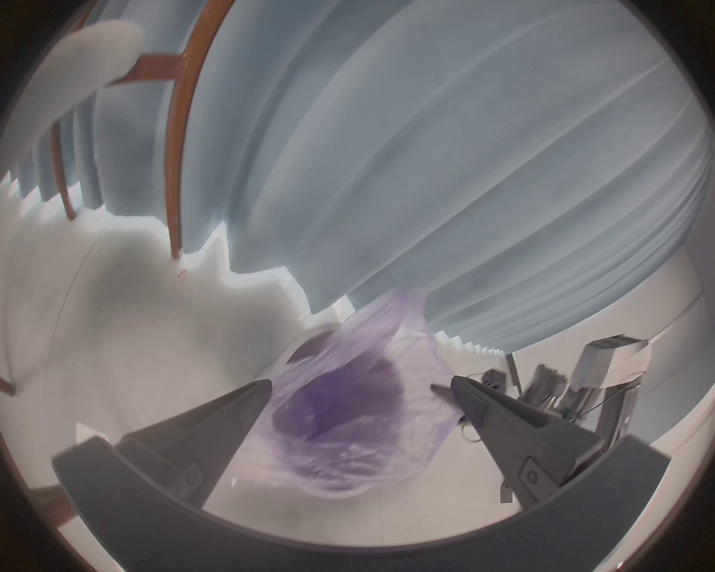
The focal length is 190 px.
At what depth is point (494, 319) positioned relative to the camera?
0.757 metres

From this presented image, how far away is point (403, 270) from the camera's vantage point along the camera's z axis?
0.445m

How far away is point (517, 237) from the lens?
0.970ft

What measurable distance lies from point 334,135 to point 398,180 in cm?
12.0

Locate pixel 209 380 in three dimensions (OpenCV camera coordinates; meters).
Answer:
(-0.290, 0.184, 0.296)

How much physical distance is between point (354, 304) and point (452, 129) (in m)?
0.463

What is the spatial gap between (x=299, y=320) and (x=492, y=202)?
0.516 m

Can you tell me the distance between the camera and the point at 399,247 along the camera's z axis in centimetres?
30.8

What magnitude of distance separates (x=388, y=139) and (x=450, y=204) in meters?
0.139

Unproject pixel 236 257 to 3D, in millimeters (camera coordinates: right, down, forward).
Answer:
(-252, -61, 362)

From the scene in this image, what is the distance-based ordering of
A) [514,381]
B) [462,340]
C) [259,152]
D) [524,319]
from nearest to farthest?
[259,152] → [524,319] → [462,340] → [514,381]

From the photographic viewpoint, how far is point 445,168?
0.232 metres

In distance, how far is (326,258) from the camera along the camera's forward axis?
1.351 ft

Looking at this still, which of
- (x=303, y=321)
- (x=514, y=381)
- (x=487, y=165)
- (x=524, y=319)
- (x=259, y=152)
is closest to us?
(x=487, y=165)

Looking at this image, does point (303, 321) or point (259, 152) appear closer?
point (259, 152)

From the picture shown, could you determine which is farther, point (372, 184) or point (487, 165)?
point (372, 184)

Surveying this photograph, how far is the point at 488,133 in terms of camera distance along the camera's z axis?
0.185 metres

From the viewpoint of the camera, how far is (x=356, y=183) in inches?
12.38

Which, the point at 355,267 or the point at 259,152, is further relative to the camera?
the point at 355,267

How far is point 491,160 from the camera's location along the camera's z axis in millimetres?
195

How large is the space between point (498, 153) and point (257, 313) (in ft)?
1.788

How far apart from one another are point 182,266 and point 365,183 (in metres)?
0.433

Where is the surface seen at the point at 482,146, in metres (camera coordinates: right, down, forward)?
(0.169, -0.189, 0.195)
